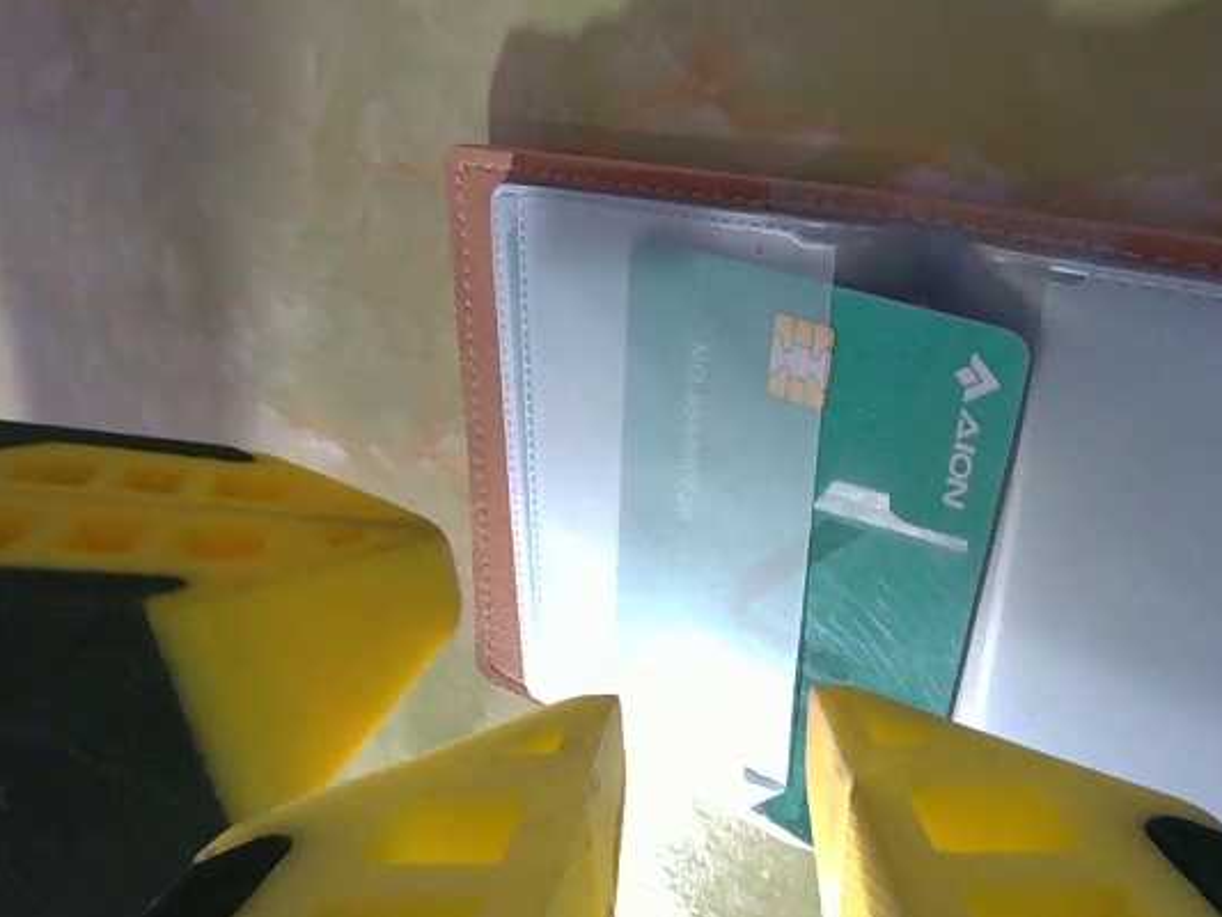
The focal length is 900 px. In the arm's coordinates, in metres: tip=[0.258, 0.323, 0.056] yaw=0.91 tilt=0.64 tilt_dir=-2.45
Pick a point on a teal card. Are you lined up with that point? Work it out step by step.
Teal card: pixel (902, 521)
Where the gripper would land if lowered vertically: (848, 605)
Offset right in the picture ≈ 0.007 m
Offset up in the picture ≈ 0.014 m
Picture right, in the arm's axes = (cos(yaw), sin(yaw)) = (cos(0.91), sin(0.91)) = (0.614, 0.790)
Picture up, in the arm's axes = (-sin(yaw), cos(yaw)) = (-0.790, 0.614)
Move = offset right × picture right + offset up × picture up = 0.007 × (0.614, 0.790) + 0.014 × (-0.790, 0.614) = (-0.007, 0.014) m
Goal = tip + move = (0.258, 0.323) + (-0.007, 0.014) = (0.251, 0.337) m
Distance to move = √((-0.007)² + 0.014²) = 0.016 m
Lined up (within 0.02 m)? 0.016 < 0.02, so yes
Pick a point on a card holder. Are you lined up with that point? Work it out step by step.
Card holder: pixel (475, 404)
Where the gripper would land if lowered vertically: (848, 605)
Offset right in the picture ≈ -0.081 m
Offset up in the picture ≈ 0.011 m
Picture right, in the arm's axes = (cos(yaw), sin(yaw)) = (cos(0.91), sin(0.91)) = (0.614, 0.790)
Picture up, in the arm's axes = (-sin(yaw), cos(yaw)) = (-0.790, 0.614)
Move = offset right × picture right + offset up × picture up = -0.081 × (0.614, 0.790) + 0.011 × (-0.790, 0.614) = (-0.058, -0.057) m
Goal = tip + move = (0.258, 0.323) + (-0.058, -0.057) = (0.200, 0.266) m
Distance to move = √((-0.058)² + (-0.057)²) = 0.081 m
Lined up (within 0.02 m)? 0.081 ≥ 0.02, so no
